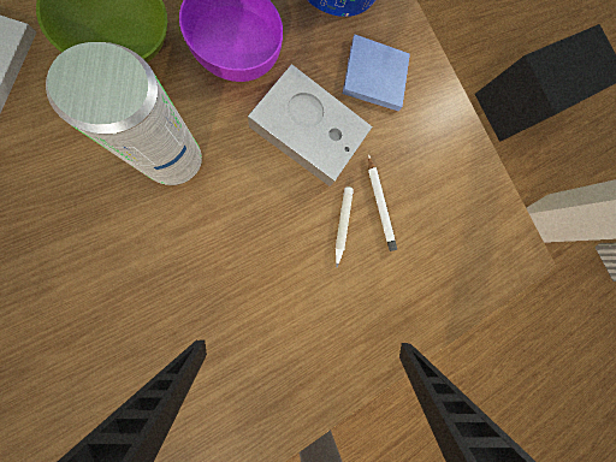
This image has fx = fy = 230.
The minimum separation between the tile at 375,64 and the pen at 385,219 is 7.9 centimetres.
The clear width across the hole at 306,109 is 4.5 centimetres.
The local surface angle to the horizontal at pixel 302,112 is 0 degrees.
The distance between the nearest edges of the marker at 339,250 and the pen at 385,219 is 2.9 centimetres.
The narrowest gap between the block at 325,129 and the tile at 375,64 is 3.0 centimetres.
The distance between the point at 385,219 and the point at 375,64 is 21.8 centimetres.
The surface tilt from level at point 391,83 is 0 degrees.
